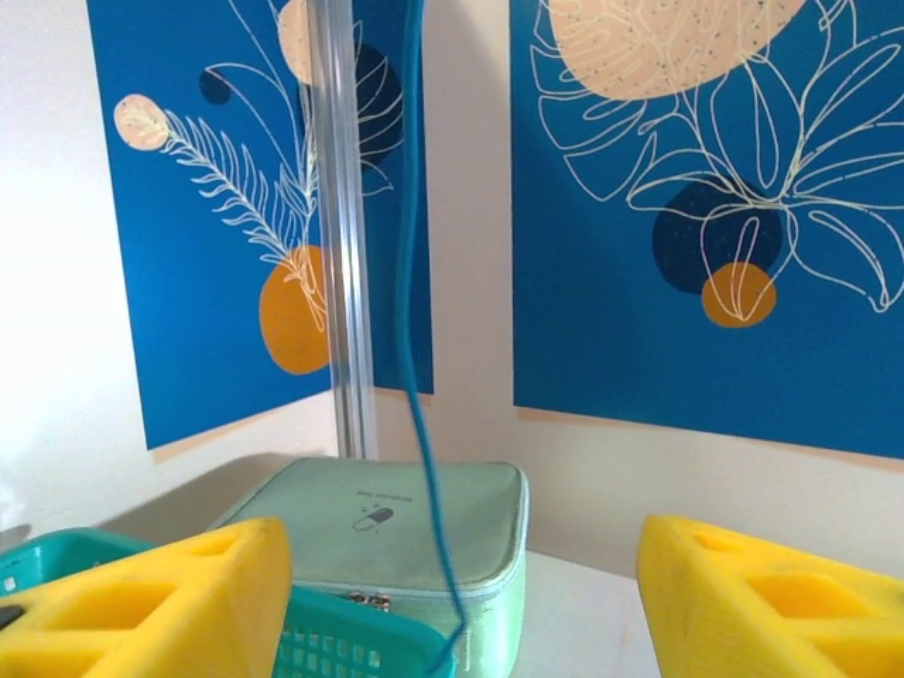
For reaching the teal basket @ (x=334, y=636), does the pale green container @ (x=356, y=516) go up or down in the picture? down
The pale green container @ (x=356, y=516) left of the jaws? Answer yes or no. yes
Is the teal basket @ (x=334, y=636) to the right or left of the gripper in the image? left
With the camera as the reference point, is the pale green container @ (x=356, y=516) farther or closer than the teal basket @ (x=334, y=636)? farther
